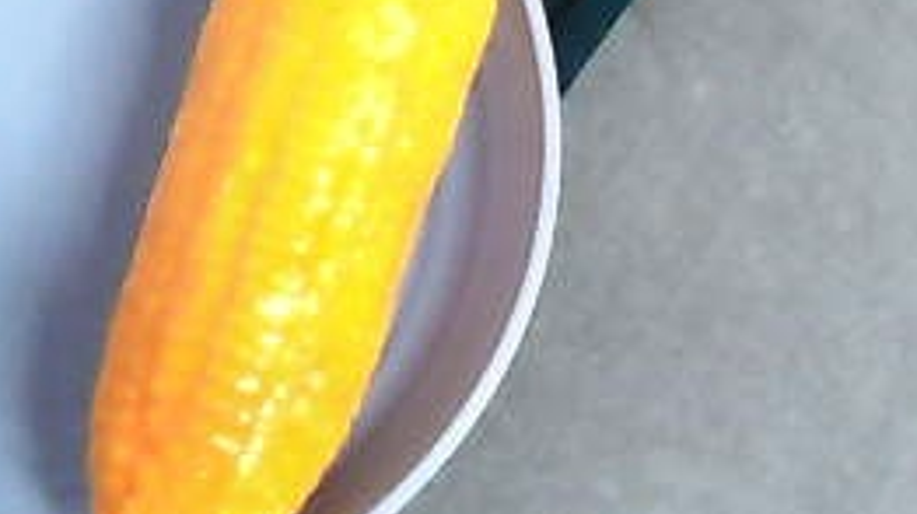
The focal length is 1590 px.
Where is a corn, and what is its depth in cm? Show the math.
Position in the image: (295, 222)
Opposite edges: (150, 191), (403, 275)
Span in pixels = sqrt((403 - 150)^2 + (275 - 191)^2) = 267 px
True span ≈ 4.3 cm
Distance = focal length * true span / span in pixels = 1590 * 4.3 / 267 = 25.6 cm
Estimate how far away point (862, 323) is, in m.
0.363
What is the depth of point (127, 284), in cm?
26.6
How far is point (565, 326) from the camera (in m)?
0.331
